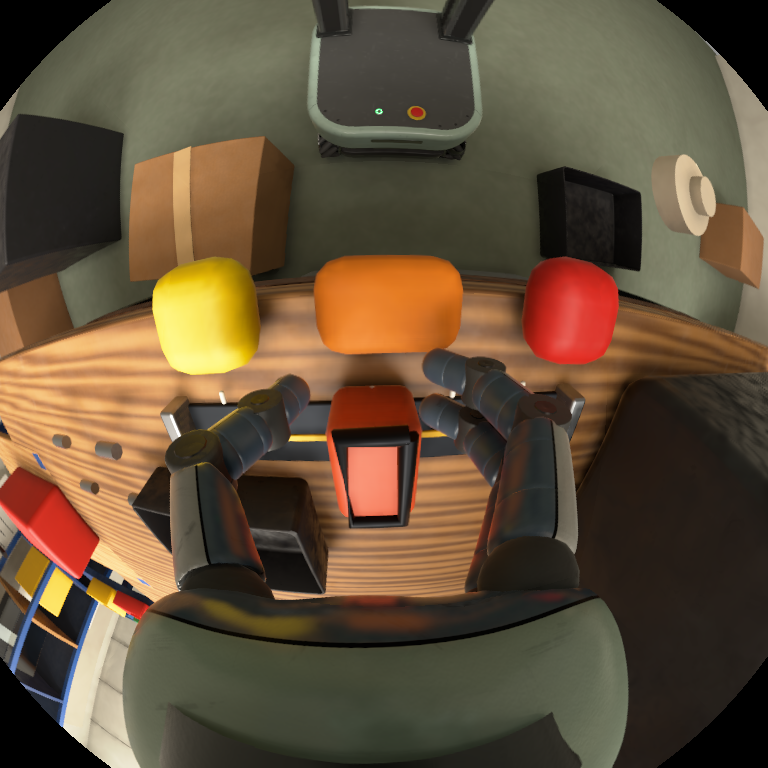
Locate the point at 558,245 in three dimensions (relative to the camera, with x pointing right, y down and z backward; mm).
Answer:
(618, -490, -789)

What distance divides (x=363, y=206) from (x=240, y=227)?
17.61 inches

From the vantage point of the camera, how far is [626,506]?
17.9 centimetres

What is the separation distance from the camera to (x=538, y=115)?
63.7cm

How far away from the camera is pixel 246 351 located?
14.5 centimetres

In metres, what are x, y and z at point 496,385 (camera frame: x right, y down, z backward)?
(0.038, 0.001, -0.090)

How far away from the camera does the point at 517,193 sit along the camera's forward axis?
814 millimetres

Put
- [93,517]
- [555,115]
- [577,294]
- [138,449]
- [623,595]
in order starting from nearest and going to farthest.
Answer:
[577,294] < [623,595] < [138,449] < [93,517] < [555,115]

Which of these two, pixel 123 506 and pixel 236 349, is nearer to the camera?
pixel 236 349

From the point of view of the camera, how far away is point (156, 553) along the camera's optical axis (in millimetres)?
337

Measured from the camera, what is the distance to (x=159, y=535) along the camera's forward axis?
0.672 ft

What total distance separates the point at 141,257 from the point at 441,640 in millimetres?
983

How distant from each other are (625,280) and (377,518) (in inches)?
60.62

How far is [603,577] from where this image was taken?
183 mm

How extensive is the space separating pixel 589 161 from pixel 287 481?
58.80 inches

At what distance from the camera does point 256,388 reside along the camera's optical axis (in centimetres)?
19.3

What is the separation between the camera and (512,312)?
0.580 feet

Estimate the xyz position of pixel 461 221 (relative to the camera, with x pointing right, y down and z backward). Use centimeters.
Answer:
(27.6, -57.9, -87.1)

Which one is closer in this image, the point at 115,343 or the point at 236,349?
the point at 236,349

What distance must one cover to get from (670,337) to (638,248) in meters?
1.06

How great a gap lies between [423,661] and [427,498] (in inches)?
10.06

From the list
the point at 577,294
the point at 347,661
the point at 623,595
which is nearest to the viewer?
the point at 347,661
